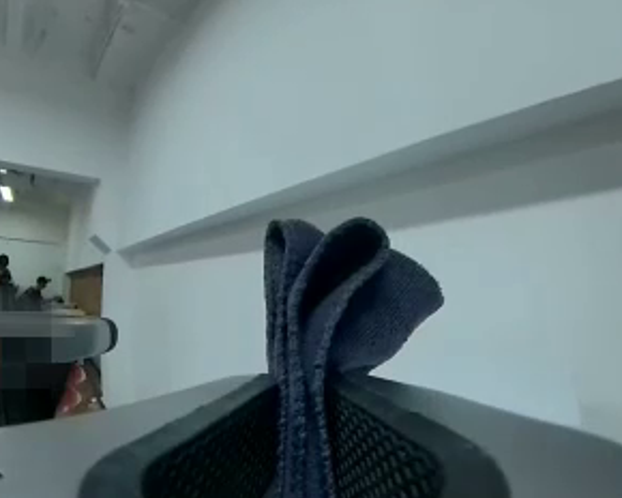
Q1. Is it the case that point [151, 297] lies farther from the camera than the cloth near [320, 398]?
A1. yes

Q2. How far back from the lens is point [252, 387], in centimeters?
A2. 9.4 centimetres

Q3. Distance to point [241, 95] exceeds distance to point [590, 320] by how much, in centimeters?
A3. 69.6 centimetres

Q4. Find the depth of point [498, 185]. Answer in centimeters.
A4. 68.8 centimetres

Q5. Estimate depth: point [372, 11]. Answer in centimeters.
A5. 77.2 centimetres

